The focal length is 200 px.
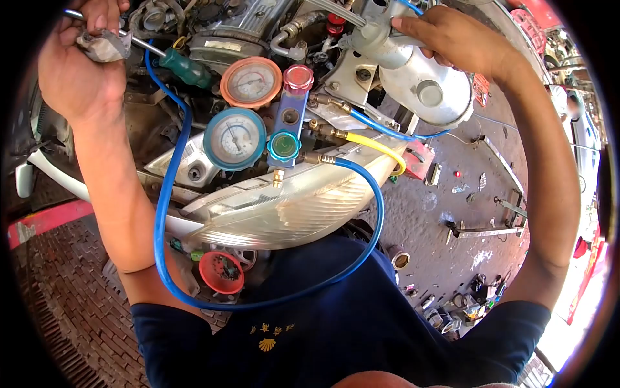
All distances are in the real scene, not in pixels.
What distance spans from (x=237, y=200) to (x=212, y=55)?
0.309 m

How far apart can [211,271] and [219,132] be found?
4.710 feet

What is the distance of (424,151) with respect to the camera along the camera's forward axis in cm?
113.3

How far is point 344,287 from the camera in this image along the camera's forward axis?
0.289 m

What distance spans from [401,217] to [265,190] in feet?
4.962

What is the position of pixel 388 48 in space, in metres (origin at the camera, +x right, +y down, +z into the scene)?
(0.099, -0.180, 0.182)

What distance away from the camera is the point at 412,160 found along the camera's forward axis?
3.891 feet

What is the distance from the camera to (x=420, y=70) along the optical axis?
212 mm

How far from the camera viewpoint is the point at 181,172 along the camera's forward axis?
0.856 feet

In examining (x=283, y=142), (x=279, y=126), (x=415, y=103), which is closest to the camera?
(x=283, y=142)

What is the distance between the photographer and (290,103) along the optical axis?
0.764ft

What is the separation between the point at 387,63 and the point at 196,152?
29.8 cm

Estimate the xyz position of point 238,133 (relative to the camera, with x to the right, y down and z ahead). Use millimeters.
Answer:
(-89, -77, 233)

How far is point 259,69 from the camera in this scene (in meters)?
0.228

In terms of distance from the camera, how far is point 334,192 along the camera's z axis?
0.958 ft

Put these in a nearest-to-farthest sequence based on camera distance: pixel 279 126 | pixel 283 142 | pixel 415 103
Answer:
pixel 283 142, pixel 279 126, pixel 415 103

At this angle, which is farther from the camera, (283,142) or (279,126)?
(279,126)

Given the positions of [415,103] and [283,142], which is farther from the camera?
[415,103]

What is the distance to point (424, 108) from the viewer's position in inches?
10.56

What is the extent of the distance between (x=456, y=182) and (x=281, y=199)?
1853 millimetres

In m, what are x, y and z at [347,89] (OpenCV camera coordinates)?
(0.063, -0.169, 0.285)

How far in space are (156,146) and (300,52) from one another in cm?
37.9
